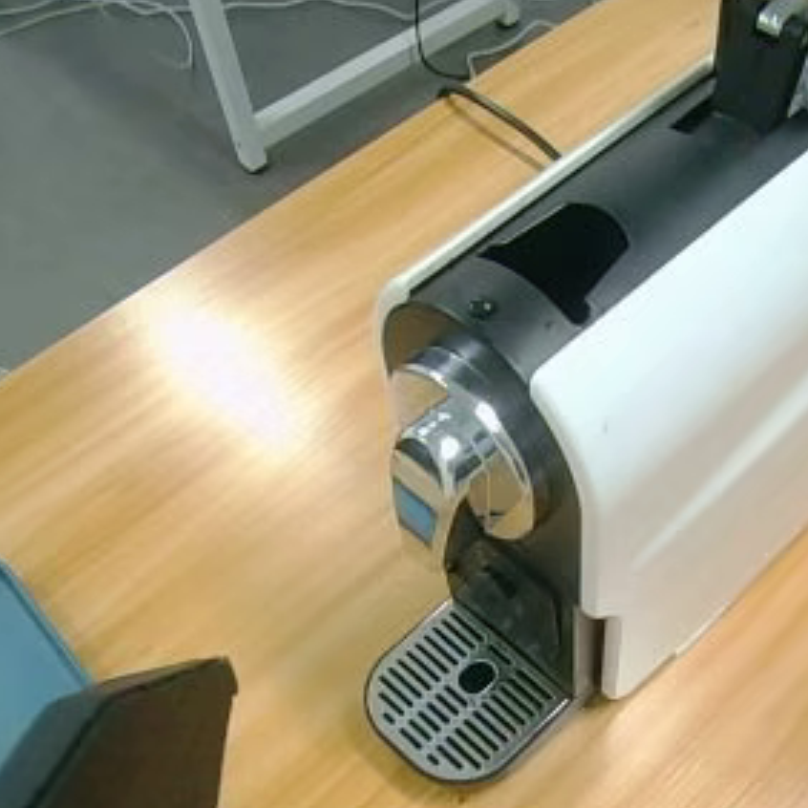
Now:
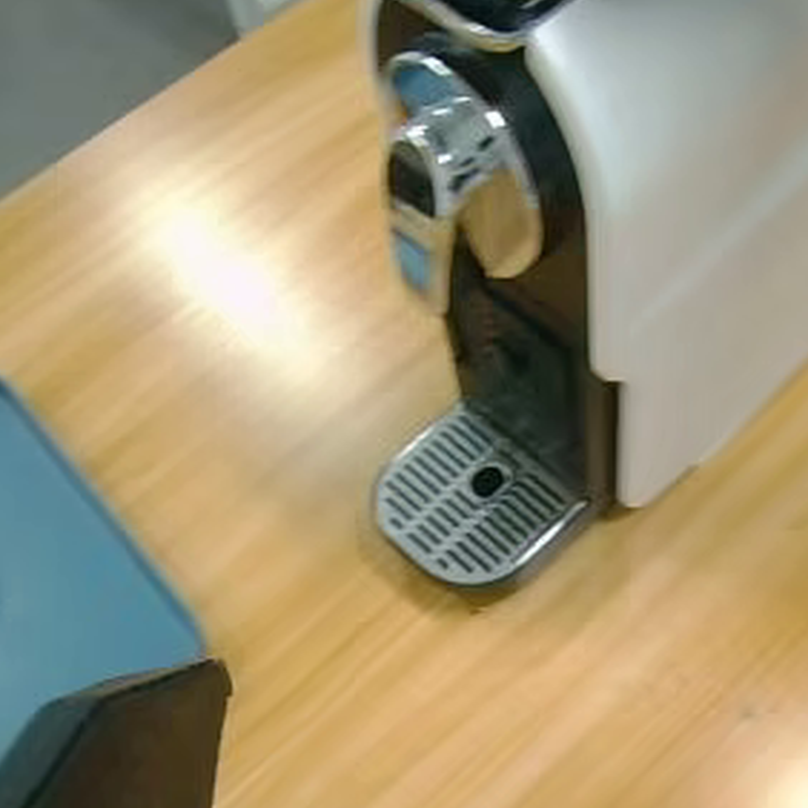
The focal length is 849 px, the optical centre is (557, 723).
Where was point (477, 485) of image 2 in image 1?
[466, 681]
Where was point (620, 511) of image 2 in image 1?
[603, 702]
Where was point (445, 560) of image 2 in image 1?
[435, 755]
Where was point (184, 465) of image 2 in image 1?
[180, 648]
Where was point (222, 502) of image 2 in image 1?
hidden
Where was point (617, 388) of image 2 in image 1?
[605, 620]
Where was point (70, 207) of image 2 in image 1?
[73, 386]
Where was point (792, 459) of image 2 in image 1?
[767, 650]
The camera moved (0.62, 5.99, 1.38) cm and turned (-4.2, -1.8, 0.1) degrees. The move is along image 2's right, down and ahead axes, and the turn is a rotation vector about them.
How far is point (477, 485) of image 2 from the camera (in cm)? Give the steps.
Same point in image 1: (466, 681)
Lens distortion: small
With the camera's turn undone = (466, 681) rotated by (4.2, 1.8, -0.1) degrees = (492, 619)
Parallax in y = 619 - 485 = 134 px
Pixels from centre = 619 - 723 = -104 px
Depth = (focal length × move down - pixels from centre × move ahead) / parallax = (849 × 5.99 - (-104) × 1.38) / 134 = (5085.51 - (-143.52)) / 134 = 5229.03 / 134 = 39.0 cm
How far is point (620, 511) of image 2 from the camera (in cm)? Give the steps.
Same point in image 1: (603, 702)
Lens distortion: small
With the camera's turn undone = (603, 702) rotated by (4.2, 1.8, -0.1) degrees = (630, 639)
Parallax in y = 639 - 511 = 128 px
Pixels from centre = 639 - 723 = -84 px
Depth = (focal length × move down - pixels from centre × move ahead) / parallax = (849 × 5.99 - (-84) × 1.38) / 128 = (5085.51 - (-115.92)) / 128 = 5201.43 / 128 = 40.6 cm
